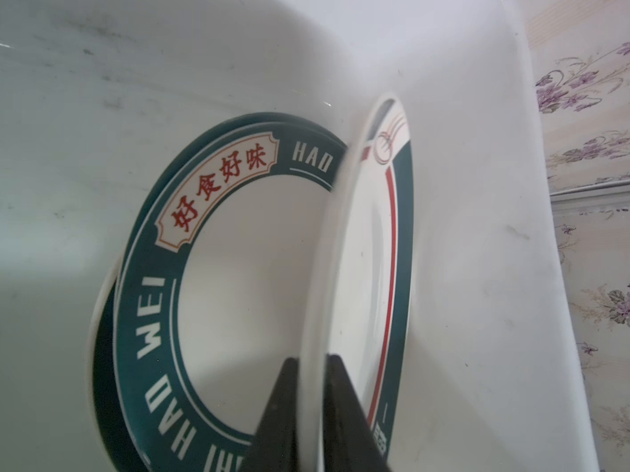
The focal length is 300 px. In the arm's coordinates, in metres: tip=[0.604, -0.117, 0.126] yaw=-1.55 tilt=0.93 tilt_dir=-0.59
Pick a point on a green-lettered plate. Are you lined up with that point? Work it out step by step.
Green-lettered plate: pixel (143, 307)
Where the gripper would land if lowered vertically: (231, 339)
Gap right in the picture ≈ -0.043 m
Gap up in the picture ≈ 0.017 m
Picture right, in the arm's axes = (cos(yaw), sin(yaw)) = (cos(-1.55), sin(-1.55)) = (0.021, -1.000)
Picture up, in the arm's axes = (-sin(yaw), cos(yaw)) = (1.000, 0.021)
Move = gap right · picture right + gap up · picture up = -0.043 · (0.021, -1.000) + 0.017 · (1.000, 0.021) = (0.016, 0.043) m
Goal = tip + move = (0.604, -0.117) + (0.016, 0.043) = (0.620, -0.074) m
Distance to move = √(0.016² + 0.043²) = 0.046 m
Lined up (within 0.02 m)? 0.046 ≥ 0.02, so no
